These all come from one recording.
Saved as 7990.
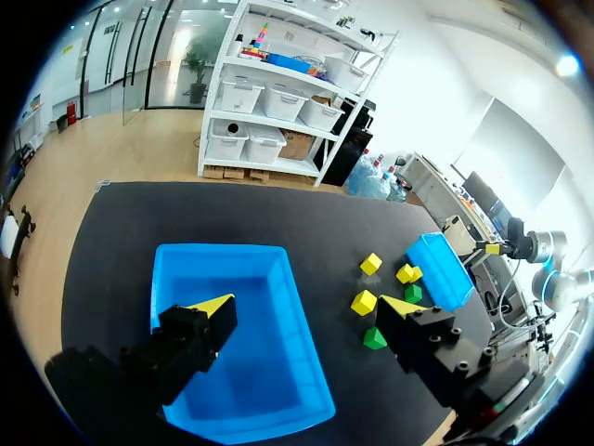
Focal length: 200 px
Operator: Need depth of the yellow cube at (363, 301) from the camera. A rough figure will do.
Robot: 30 cm
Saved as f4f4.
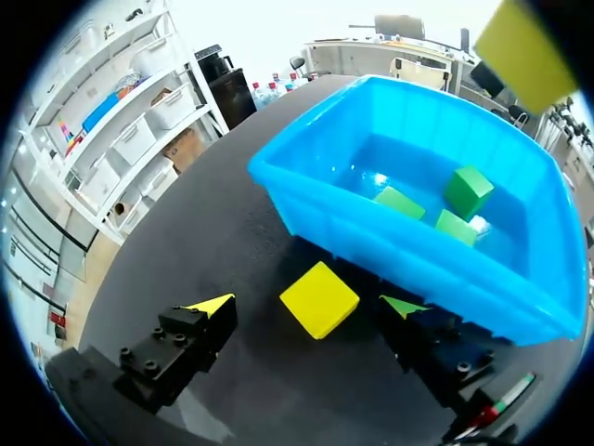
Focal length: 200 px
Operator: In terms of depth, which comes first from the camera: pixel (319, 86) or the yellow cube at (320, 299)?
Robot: the yellow cube at (320, 299)
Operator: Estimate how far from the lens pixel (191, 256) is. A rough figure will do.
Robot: 16 cm
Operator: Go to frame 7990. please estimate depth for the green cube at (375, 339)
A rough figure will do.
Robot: 26 cm
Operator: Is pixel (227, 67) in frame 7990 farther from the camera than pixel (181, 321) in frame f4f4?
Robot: yes
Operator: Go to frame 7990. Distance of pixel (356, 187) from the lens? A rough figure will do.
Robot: 194 cm
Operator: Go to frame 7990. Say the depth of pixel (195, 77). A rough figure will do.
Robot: 183 cm
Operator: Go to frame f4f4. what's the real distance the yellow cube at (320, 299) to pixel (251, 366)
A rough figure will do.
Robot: 7 cm
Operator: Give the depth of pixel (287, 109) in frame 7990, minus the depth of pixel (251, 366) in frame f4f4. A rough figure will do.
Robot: 115 cm
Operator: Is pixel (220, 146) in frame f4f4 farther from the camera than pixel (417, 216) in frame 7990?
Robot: no
